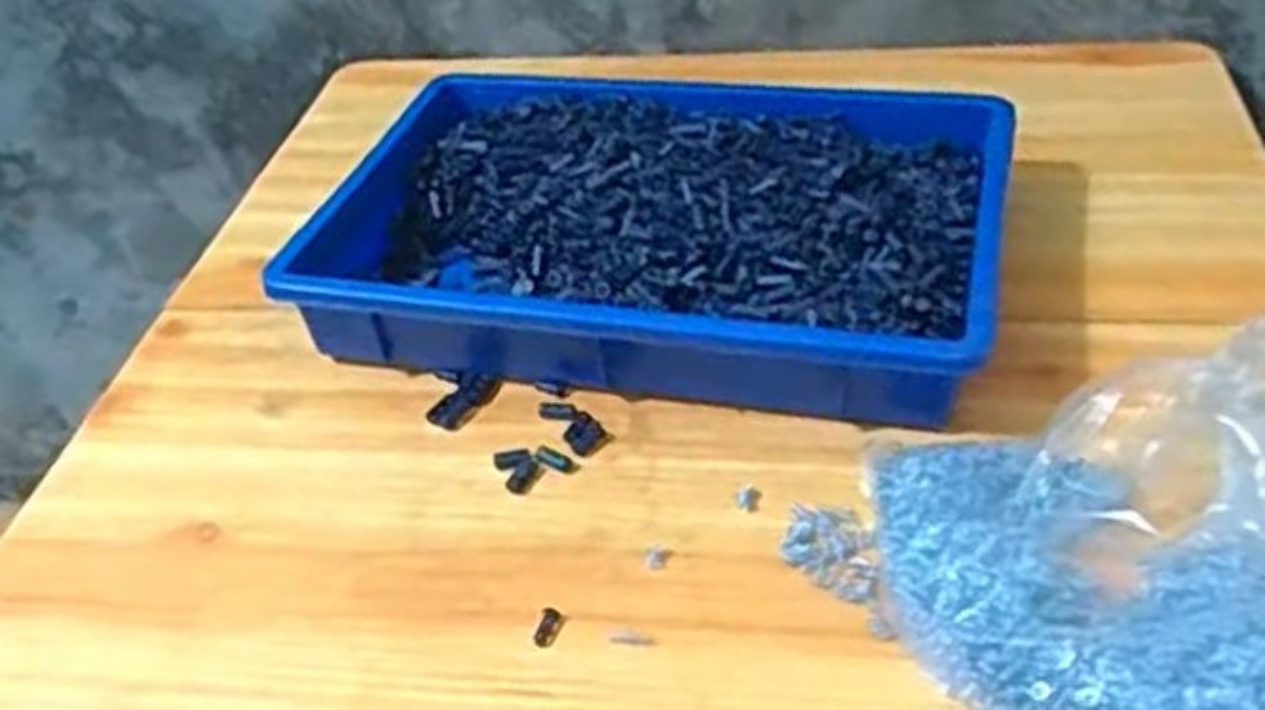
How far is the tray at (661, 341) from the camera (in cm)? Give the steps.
Edges: (272, 256), (998, 322)
True span ≈ 40.8 cm
Span in pixels = √((998 − 272)² + (322 − 256)²) = 729 px
Focal length ≈ 1240 px
Depth = focal length × true span ÷ span in pixels = 1240 × 40.8 ÷ 729 = 69.4 cm
